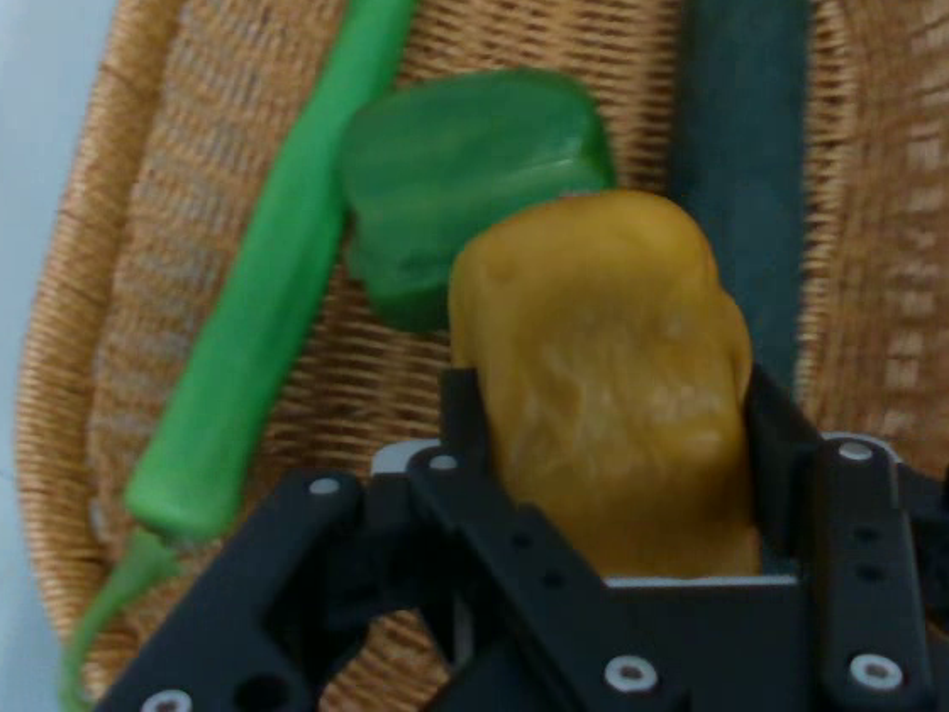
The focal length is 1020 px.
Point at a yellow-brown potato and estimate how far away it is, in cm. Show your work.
Position in the image: (604, 338)
Edge pixels: (483, 394), (747, 378)
Size in the image = sqrt((747 - 483)^2 + (394 - 378)^2) = 264 px
Actual size: about 4.5 cm
Depth = focal length * actual size / size in the image = 1020 * 4.5 / 264 = 17.4 cm
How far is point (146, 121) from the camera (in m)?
0.32
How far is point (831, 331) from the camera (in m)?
0.31
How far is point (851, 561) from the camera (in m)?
0.11
